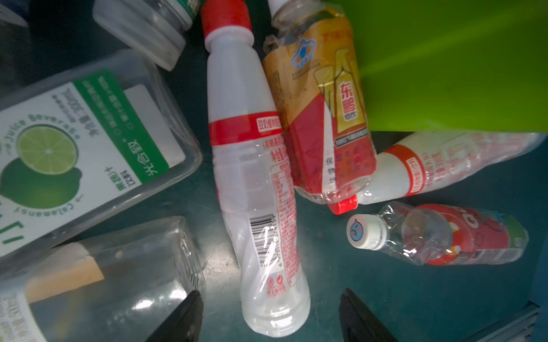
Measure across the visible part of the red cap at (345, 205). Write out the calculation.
Real span ~ 2.3 cm
Edge pixels: (331, 210), (357, 201)
Span in pixels = sqrt((357 - 331)**2 + (210 - 201)**2) = 28 px
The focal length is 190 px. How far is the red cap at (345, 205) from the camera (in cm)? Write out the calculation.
Depth = focal length * real span / span in pixels = 190 * 2.3 / 28 = 15.6 cm
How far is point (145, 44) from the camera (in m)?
0.09
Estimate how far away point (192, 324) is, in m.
0.08
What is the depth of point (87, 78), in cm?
9.1
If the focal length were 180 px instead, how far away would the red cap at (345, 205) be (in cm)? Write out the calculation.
Depth = focal length * real span / span in pixels = 180 * 2.3 / 28 = 14.8 cm
